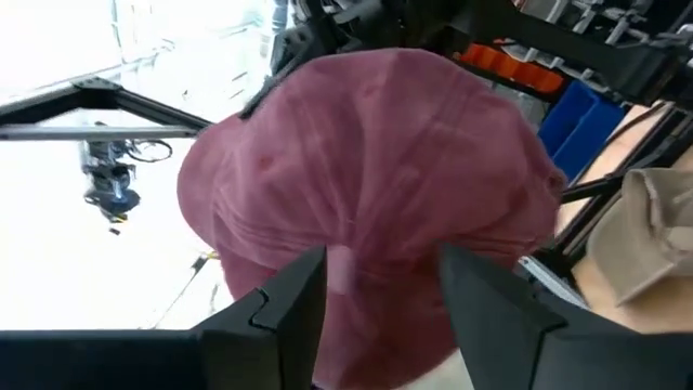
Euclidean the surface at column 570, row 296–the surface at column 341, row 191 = 0.683m
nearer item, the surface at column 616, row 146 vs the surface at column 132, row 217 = The surface at column 616, row 146
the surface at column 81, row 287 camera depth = 2.648m
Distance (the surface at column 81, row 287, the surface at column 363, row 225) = 3.325m
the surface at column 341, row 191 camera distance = 0.133m
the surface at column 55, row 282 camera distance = 2.395m
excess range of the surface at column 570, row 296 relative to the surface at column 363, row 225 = 0.512m
